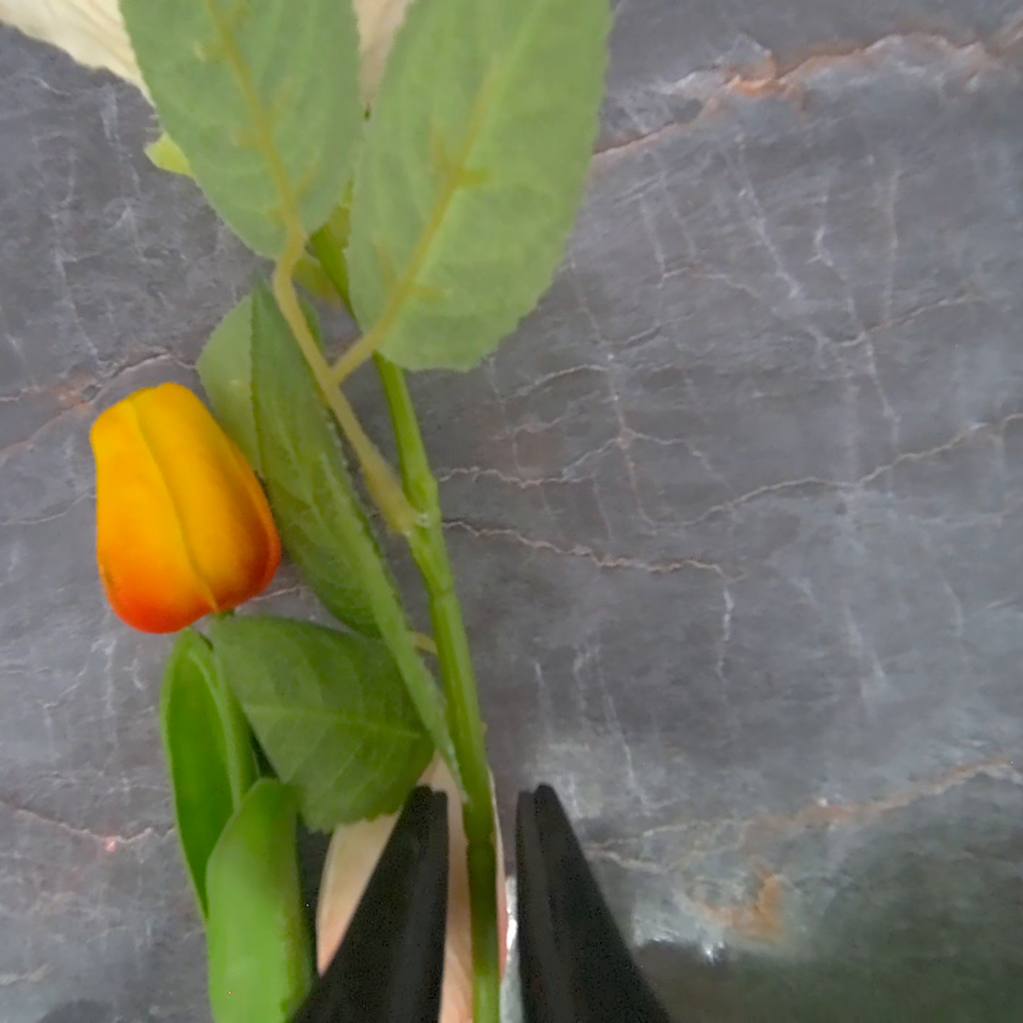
(1) How long is the orange tulip at [176, 510] please? Use inches. Reply in plain English.
Solution: 1.6 inches or so.
(2) From where this photo was taken, how far away is the orange tulip at [176, 510]? Use inches. Reply in plain English.
Solution: Somewhere near 4.1 inches.
